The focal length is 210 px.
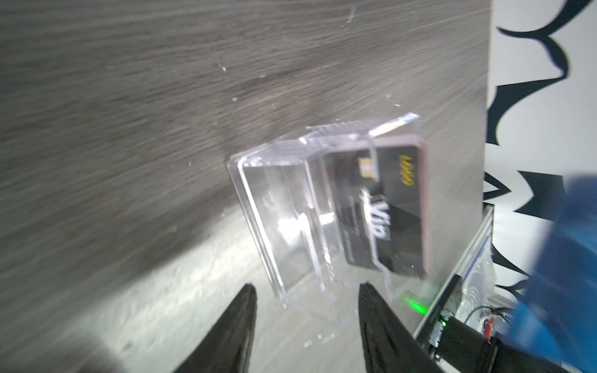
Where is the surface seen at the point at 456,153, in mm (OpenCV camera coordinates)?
(239, -42, 321)

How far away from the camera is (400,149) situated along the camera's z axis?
10.3 cm

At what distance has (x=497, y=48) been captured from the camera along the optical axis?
1.243 feet

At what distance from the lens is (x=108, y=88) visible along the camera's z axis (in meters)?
0.081

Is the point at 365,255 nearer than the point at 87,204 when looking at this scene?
No

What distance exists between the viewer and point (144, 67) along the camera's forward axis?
0.285 feet

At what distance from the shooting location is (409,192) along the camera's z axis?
110mm

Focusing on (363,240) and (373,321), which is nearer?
(373,321)

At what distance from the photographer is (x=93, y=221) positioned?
0.084 metres

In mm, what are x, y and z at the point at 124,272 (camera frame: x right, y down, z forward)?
(-79, 38, 93)

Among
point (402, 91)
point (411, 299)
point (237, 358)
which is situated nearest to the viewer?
point (237, 358)

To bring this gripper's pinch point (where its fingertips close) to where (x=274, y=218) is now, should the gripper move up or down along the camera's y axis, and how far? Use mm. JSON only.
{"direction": "up", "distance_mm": 29}

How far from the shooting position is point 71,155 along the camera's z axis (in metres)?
0.078

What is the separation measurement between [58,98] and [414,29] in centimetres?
25.8

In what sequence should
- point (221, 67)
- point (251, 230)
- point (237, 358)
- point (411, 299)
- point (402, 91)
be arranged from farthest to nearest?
point (411, 299) → point (402, 91) → point (251, 230) → point (221, 67) → point (237, 358)

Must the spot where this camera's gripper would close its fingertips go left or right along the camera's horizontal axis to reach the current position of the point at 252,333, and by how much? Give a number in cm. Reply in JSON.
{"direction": "left", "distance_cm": 2.1}

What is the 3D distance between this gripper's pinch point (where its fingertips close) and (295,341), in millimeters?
98

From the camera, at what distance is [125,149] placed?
0.285 ft

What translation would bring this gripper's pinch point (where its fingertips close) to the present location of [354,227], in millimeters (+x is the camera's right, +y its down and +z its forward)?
(34, -23, 38)

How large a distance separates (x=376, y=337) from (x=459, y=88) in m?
0.343

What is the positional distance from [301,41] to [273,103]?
0.042 m

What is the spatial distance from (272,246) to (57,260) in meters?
0.095

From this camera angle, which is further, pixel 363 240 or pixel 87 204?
pixel 363 240

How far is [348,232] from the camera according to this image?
0.451 feet

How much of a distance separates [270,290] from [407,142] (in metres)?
0.121

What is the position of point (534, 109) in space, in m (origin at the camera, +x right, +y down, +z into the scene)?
(0.429, -0.126, 0.382)

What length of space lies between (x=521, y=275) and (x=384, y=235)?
2.219ft
